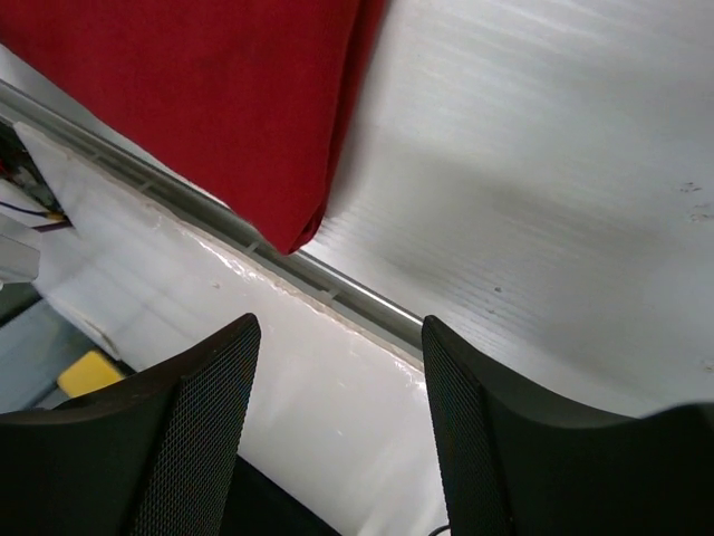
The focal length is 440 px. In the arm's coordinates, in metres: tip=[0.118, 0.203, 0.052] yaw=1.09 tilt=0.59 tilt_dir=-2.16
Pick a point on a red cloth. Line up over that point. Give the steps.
Red cloth: pixel (263, 106)
Where the gripper would land: (404, 248)
Error right in the picture ~ -0.050 m
Error up in the picture ~ 0.052 m
Picture right, in the arm's axes = (cos(yaw), sin(yaw)) = (cos(1.09), sin(1.09)) = (0.462, 0.887)
Picture up, in the arm's axes = (-sin(yaw), cos(yaw)) = (-0.887, 0.462)
Move = error right * picture right + error up * picture up = -0.050 * (0.462, 0.887) + 0.052 * (-0.887, 0.462) = (-0.069, -0.020) m
Goal = tip + move = (0.118, 0.203) + (-0.069, -0.020) = (0.049, 0.183) m
Length of the move = sqrt((-0.069)**2 + (-0.020)**2) = 0.072 m
Already lined up (within 0.02 m)? 0.072 >= 0.02, so no
